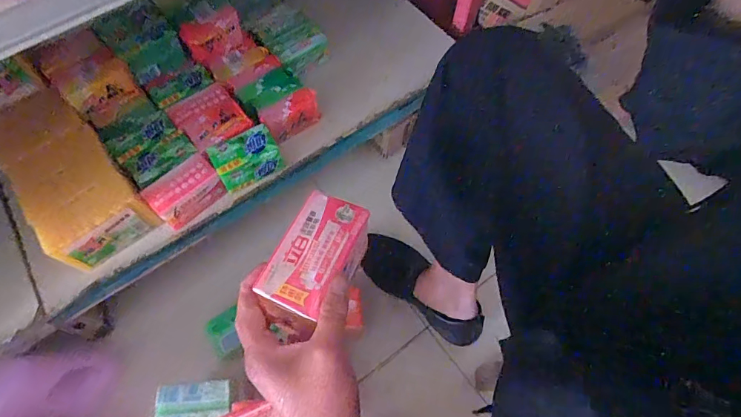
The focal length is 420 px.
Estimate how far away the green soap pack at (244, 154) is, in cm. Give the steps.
Edge pixels: (216, 173), (277, 144)
Actual size ≈ 11.6 cm
Size in the image = √((277 - 216)² + (173 - 144)²) = 68 px
Distance = focal length · actual size / size in the image = 420 · 11.6 / 68 = 71.6 cm
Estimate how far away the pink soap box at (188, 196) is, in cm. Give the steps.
Edge pixels: (152, 211), (214, 168)
Actual size ≈ 12.4 cm
Size in the image = √((214 - 152)² + (211 - 168)²) = 75 px
Distance = focal length · actual size / size in the image = 420 · 12.4 / 75 = 69.4 cm
